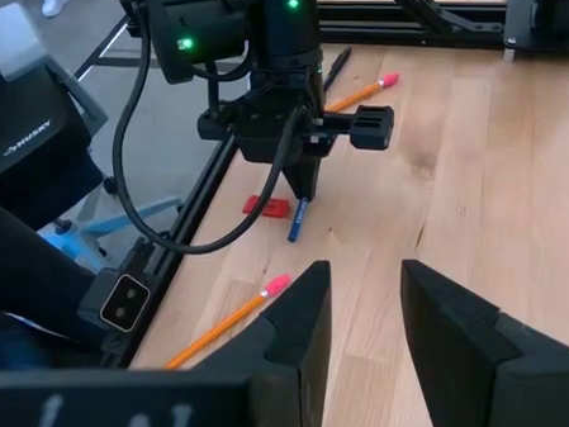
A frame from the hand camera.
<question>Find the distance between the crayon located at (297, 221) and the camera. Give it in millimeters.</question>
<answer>422 mm</answer>
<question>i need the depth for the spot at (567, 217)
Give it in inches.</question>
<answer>14.0 in</answer>
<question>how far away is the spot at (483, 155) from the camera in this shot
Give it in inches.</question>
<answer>16.4 in</answer>
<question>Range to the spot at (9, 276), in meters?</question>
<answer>0.784 m</answer>
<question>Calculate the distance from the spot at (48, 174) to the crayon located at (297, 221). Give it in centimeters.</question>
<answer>78.6 cm</answer>
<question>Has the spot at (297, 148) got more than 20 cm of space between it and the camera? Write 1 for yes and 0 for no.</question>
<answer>1</answer>
